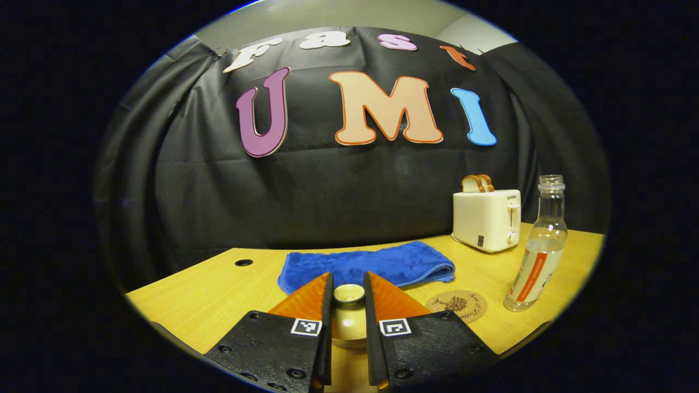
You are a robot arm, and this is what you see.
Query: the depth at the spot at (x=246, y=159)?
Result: 493 millimetres
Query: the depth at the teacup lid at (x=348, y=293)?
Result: 120 millimetres
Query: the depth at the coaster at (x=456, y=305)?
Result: 164 millimetres
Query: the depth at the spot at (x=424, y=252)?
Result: 326 millimetres
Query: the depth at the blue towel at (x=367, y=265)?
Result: 311 millimetres
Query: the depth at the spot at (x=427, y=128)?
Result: 465 millimetres
